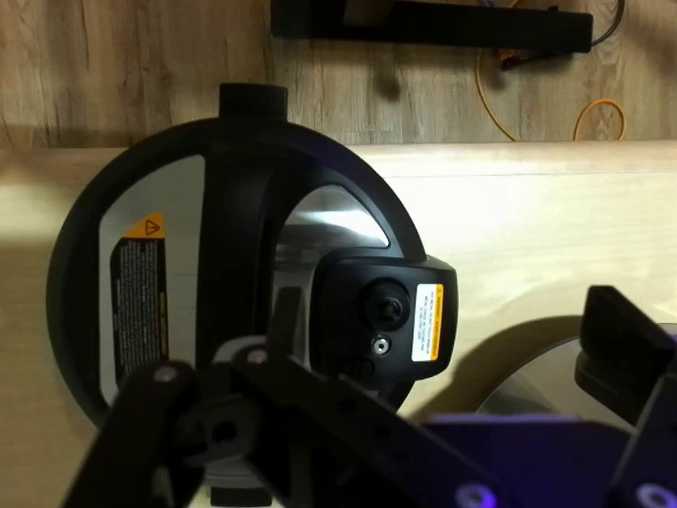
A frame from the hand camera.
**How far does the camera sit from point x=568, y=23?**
106.5 cm

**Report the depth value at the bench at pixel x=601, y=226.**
39.6 cm

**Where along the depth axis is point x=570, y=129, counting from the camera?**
116.3 cm

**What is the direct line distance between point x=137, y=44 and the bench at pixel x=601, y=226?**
100.5 cm

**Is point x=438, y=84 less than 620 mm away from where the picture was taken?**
no

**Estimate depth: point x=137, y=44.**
107.6 cm

